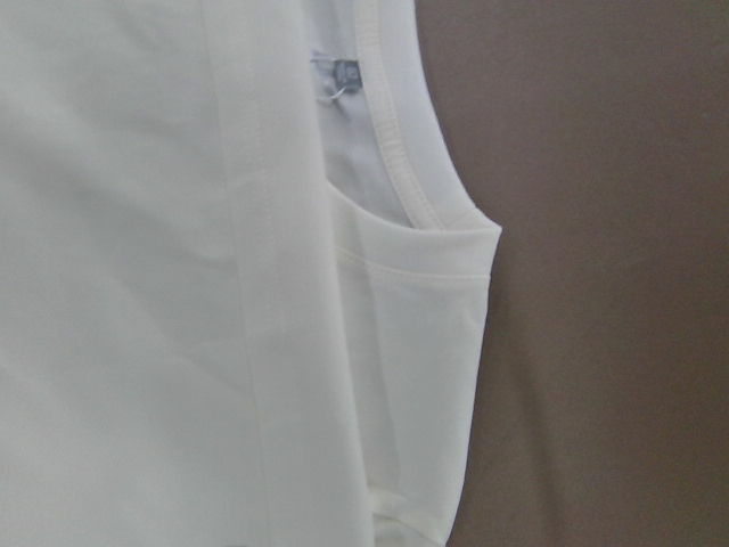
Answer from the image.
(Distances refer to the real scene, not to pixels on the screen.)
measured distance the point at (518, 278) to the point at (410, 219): 5 cm
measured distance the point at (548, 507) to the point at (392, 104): 19 cm
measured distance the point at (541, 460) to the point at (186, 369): 16 cm
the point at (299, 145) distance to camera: 24 cm
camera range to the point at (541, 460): 22 cm
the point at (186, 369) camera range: 23 cm
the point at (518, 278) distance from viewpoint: 23 cm
